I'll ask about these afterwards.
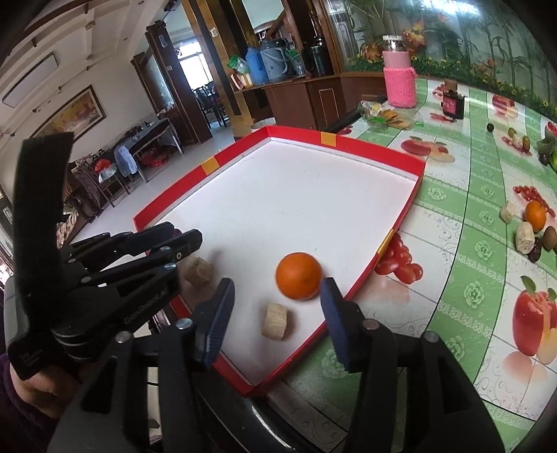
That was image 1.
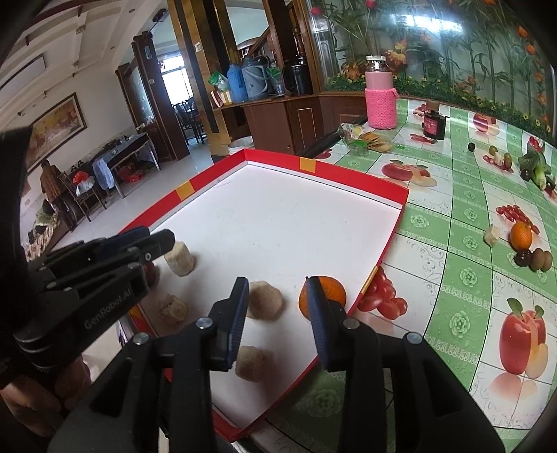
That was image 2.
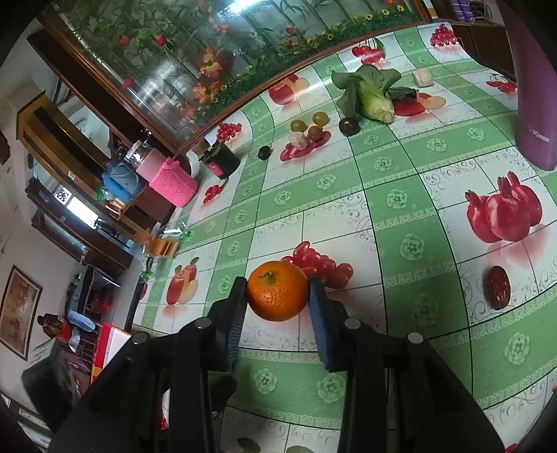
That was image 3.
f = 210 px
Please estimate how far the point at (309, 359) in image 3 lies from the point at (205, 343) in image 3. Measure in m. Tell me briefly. Estimated: 0.10 m.
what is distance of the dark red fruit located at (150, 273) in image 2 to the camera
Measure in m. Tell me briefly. Close to 0.19 m.
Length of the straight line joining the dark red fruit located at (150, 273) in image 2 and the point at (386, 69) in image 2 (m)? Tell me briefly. They're about 0.58 m apart.
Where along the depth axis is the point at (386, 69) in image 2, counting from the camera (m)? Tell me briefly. Around 0.34 m.
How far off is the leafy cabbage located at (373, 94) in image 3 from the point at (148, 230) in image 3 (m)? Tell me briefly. Estimated: 2.24 m.
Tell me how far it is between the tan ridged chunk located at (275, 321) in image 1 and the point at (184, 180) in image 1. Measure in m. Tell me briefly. It's about 0.24 m.
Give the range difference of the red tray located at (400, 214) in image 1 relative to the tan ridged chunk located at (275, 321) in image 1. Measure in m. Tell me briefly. Estimated 0.02 m.
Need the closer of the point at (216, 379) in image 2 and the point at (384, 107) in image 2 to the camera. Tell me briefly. The point at (216, 379) in image 2 is closer to the camera.
